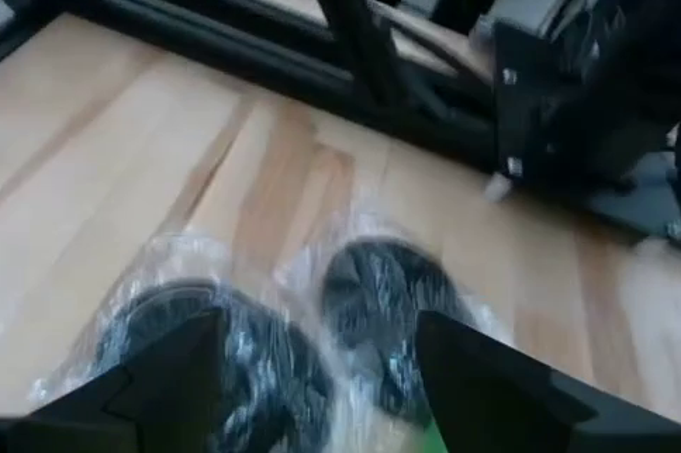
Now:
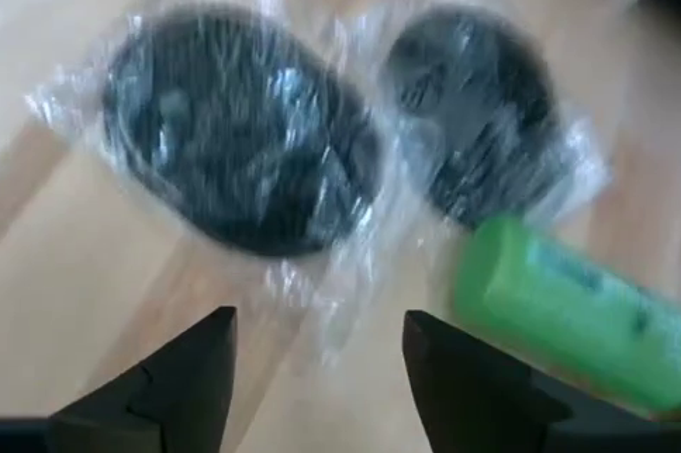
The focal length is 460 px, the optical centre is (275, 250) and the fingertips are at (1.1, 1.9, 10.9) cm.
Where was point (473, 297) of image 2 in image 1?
out of view
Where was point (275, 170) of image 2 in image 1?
[248, 427]
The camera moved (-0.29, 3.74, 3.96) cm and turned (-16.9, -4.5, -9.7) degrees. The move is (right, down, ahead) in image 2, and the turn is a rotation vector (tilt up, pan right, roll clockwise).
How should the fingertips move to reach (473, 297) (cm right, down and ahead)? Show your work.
Same point in image 1: out of view, so can't triangulate
Depth ≈ 14.5 cm
Right of the camera = (x - centre x) · depth / focal length = (473 - 275) · 14.5 / 460 = 6.2 cm
Down from the camera = (y - centre y) · depth / focal length = (297 - 250) · 14.5 / 460 = 1.5 cm
Offset = (right, down, depth) - fingertips = (6.2, 1.5, 14.5) - (1.1, 1.9, 10.9) = (5.1, -0.4, 3.6) cm
Is that point where the fingertips would close? no
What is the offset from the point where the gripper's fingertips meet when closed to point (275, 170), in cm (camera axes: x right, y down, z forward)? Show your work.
Same point in image 1: (248, 427)
Lens distortion: small
With the camera's turn undone = (248, 427) rotated by (16.9, 4.5, 9.7) degrees = (268, 280)
Shift in y = 280 - 170 = 110 px
Pixels from centre = 280 - 250 = 30 px
Depth = (focal length · move down - pixels from centre · move ahead) / shift = (460 · 3.74 - 30 · 3.96) / 110 = (1720.4 - 118.8) / 110 = 1601.6 / 110 = 14.6 cm
Right of the camera = (x - centre x) · depth / focal length = (275 - 275) · 14.6 / 460 = 0.0 cm
Down from the camera = (y - centre y) · depth / focal length = (170 - 250) · 14.6 / 460 = -2.5 cm
Offset = (right, down, depth) - fingertips = (0.0, -2.5, 14.6) - (1.1, 1.9, 10.9) = (-1.1, -4.4, 3.7) cm
Is that point where the fingertips would close? no
